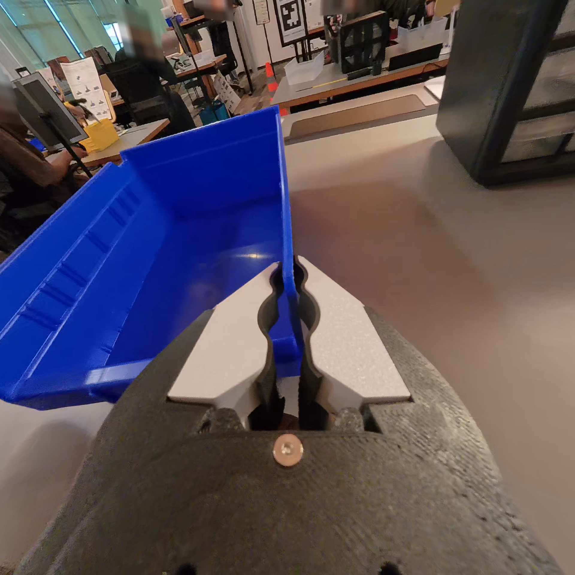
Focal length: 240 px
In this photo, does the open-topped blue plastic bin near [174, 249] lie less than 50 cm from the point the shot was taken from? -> Yes
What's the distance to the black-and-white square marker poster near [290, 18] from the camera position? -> Approximately 203.0 cm
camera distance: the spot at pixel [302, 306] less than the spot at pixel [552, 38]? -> Yes
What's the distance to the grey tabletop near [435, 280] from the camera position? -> Approximately 20.5 cm
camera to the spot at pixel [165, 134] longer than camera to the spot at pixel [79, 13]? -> No
